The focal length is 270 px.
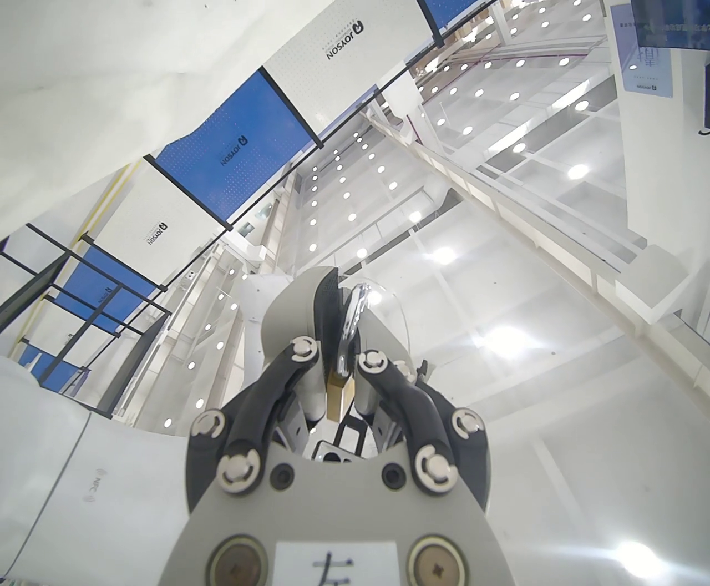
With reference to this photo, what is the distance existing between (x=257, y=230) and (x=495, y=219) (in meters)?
6.260

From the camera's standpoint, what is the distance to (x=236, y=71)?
34.4 centimetres

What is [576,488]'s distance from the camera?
3685 millimetres

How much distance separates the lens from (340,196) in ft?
27.165

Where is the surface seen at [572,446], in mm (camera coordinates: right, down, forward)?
(3565, 2412, 3907)

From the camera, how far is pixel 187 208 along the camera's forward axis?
315.4cm

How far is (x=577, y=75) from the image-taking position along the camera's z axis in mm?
4587

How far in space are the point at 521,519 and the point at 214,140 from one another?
21.947 ft

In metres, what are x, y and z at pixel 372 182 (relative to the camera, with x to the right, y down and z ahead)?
(0.800, -3.293, 7.876)

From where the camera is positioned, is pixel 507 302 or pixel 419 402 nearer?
pixel 419 402

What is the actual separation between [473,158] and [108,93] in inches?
270.49

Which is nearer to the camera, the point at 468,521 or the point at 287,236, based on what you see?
the point at 468,521

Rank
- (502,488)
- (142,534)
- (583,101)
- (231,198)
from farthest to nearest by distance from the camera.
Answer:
(583,101) → (502,488) → (231,198) → (142,534)

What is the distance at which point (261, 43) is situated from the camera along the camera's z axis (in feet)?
1.000

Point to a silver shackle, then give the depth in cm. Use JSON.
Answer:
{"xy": [352, 321], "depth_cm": 11.7}

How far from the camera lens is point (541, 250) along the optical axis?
4.876 metres

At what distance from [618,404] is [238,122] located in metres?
6.430

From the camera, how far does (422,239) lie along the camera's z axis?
652.8 centimetres
